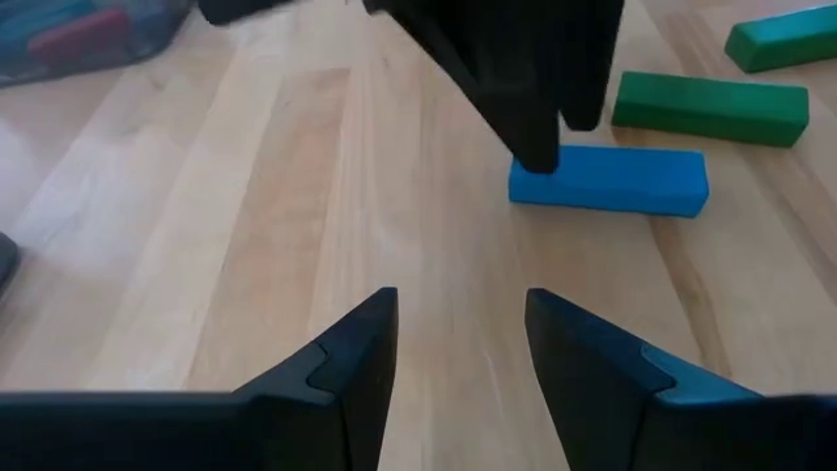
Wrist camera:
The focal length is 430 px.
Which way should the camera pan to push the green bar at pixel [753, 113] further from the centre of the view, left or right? left
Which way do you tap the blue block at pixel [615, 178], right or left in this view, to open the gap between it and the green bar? left
